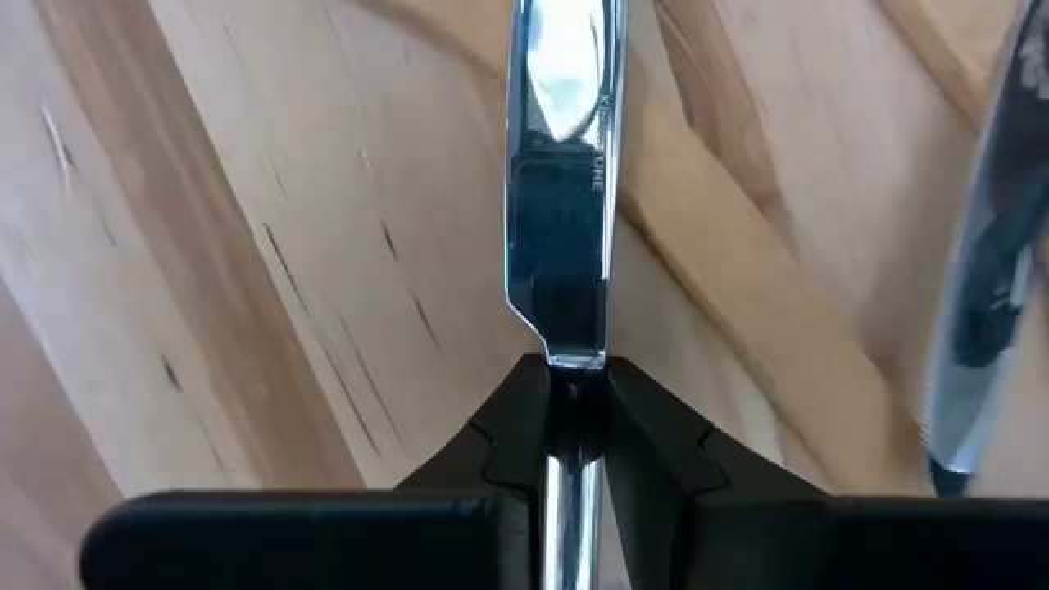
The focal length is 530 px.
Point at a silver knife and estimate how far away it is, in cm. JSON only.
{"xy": [569, 31], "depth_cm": 9.1}
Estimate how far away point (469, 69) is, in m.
0.099
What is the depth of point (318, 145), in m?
0.098
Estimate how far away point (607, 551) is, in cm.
11.7
